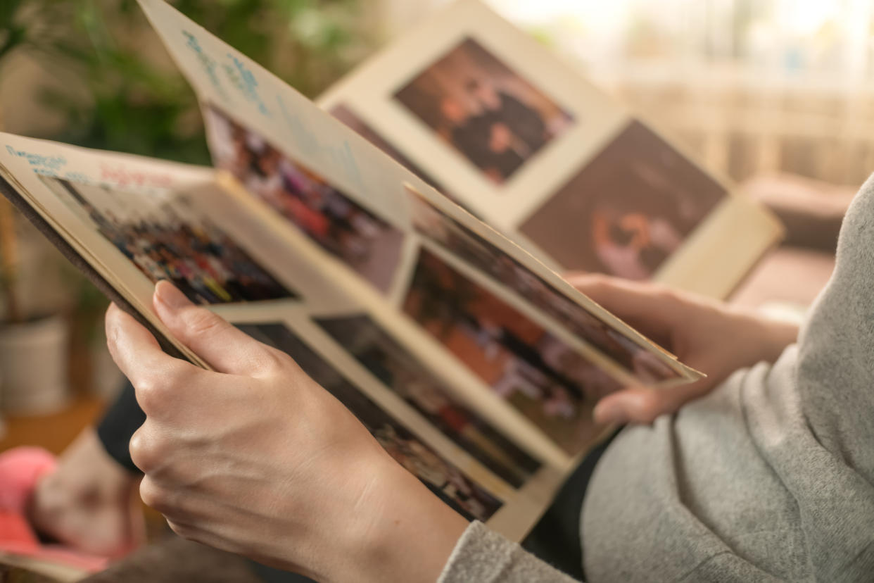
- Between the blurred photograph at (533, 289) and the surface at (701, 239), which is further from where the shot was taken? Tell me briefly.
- the surface at (701, 239)
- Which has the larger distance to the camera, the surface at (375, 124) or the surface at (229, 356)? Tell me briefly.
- the surface at (375, 124)
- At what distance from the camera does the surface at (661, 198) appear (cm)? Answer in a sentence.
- The depth is 53.8 cm.
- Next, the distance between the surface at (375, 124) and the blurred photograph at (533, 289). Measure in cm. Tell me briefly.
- 18.4 cm or so.
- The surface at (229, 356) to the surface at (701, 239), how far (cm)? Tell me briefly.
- Just about 30.4 cm.
